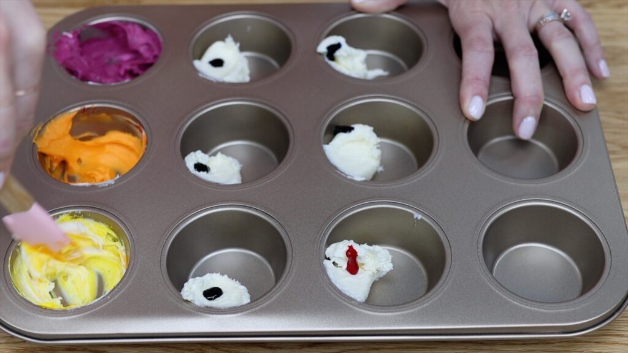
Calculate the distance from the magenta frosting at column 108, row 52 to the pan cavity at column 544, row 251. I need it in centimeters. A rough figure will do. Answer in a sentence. The magenta frosting at column 108, row 52 and the pan cavity at column 544, row 251 are 30 cm apart.
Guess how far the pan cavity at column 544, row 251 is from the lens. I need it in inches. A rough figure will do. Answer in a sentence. Relative to the camera, the pan cavity at column 544, row 251 sits at a depth of 23 in.
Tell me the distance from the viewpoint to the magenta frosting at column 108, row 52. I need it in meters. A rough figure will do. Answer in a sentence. The magenta frosting at column 108, row 52 has a depth from the camera of 0.65 m.
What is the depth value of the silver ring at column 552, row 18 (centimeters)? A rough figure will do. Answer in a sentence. Measured from the camera, the silver ring at column 552, row 18 is 62 cm away.
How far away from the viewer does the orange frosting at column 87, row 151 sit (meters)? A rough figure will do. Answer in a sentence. The orange frosting at column 87, row 151 is at a depth of 0.61 m.
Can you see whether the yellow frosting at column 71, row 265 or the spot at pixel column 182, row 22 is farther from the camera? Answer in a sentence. Between the yellow frosting at column 71, row 265 and the spot at pixel column 182, row 22, the more distant from the lens is the spot at pixel column 182, row 22.
